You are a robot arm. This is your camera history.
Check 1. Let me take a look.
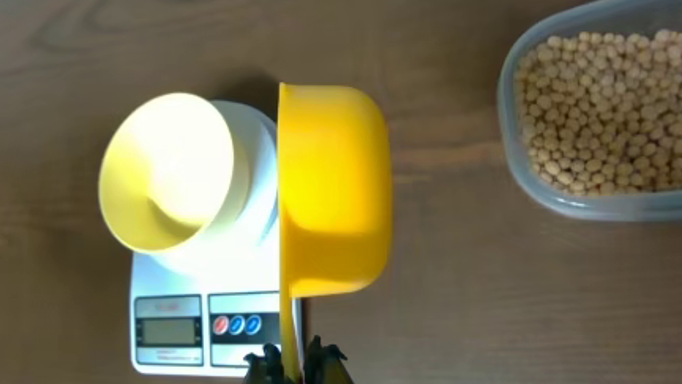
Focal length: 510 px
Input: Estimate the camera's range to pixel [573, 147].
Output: 0.287 metres.
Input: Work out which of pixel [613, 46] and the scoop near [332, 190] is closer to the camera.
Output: The scoop near [332, 190].
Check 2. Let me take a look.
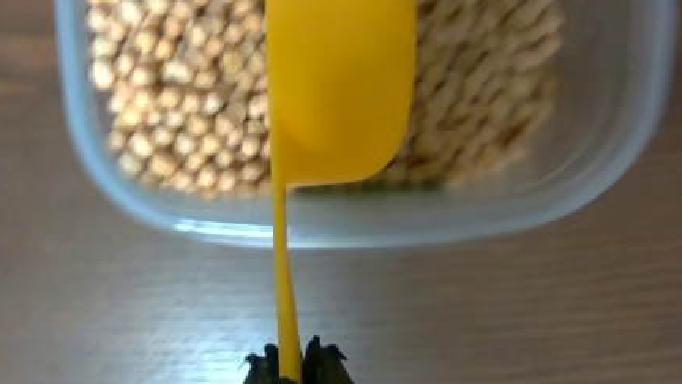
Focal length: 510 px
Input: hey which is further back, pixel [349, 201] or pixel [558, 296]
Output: Pixel [558, 296].
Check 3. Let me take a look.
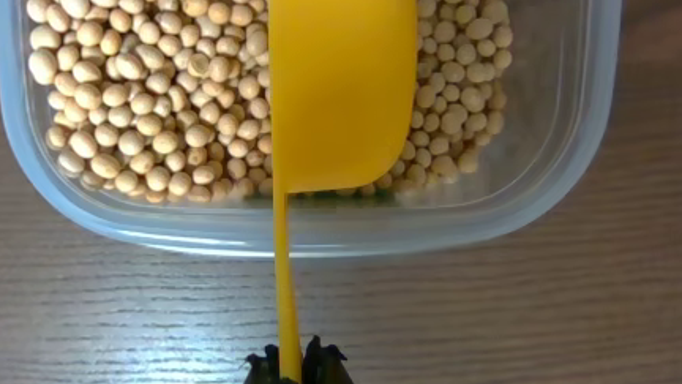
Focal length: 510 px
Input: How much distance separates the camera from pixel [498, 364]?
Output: 0.221 metres.
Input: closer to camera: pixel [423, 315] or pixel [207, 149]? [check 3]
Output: Pixel [207, 149].
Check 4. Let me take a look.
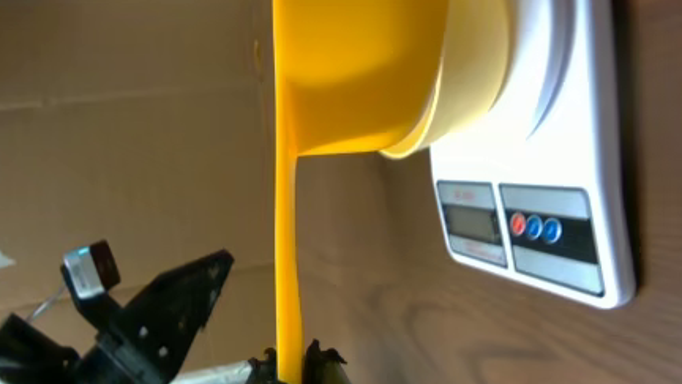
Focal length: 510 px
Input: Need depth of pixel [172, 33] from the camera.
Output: 0.996 metres.
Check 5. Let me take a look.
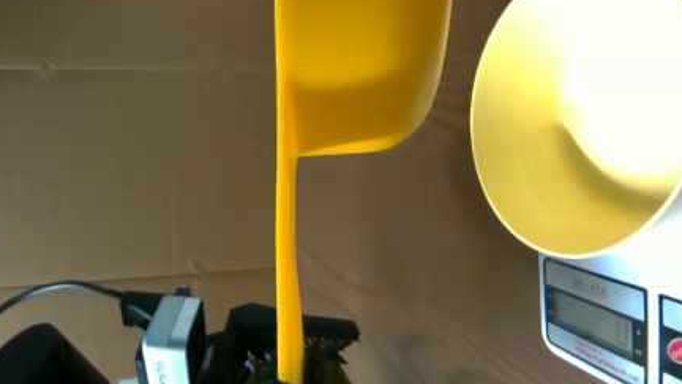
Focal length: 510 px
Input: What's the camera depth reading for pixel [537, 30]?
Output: 0.249 metres.
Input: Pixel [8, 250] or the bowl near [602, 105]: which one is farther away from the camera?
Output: Pixel [8, 250].
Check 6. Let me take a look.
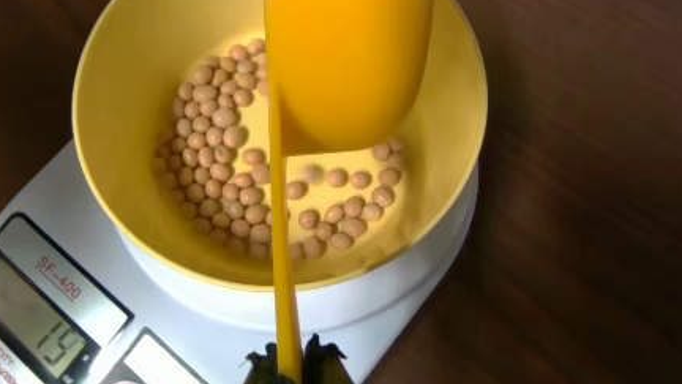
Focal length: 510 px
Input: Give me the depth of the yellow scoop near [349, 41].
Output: 0.110 metres.
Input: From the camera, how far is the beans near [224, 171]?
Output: 0.178 metres.
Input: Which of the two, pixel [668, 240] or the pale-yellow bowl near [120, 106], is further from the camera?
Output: Pixel [668, 240].
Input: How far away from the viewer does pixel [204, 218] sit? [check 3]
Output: 0.138 metres.
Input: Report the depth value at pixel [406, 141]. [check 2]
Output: 0.165 metres.
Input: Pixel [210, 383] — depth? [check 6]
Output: 0.177 metres.
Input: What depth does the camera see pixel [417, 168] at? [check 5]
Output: 0.507 metres.
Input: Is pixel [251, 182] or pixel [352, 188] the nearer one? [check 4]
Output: Pixel [352, 188].
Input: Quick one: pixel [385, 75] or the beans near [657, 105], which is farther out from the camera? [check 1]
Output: Pixel [385, 75].
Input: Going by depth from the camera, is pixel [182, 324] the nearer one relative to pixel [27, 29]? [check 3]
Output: No.
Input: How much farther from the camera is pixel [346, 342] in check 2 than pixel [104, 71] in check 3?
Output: 0.086 metres.
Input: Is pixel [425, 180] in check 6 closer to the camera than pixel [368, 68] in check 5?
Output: No.
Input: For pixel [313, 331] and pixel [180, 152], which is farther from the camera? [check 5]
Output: Pixel [180, 152].
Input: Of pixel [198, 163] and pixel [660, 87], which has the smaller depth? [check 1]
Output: Pixel [660, 87].
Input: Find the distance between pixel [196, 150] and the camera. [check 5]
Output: 0.931 metres.
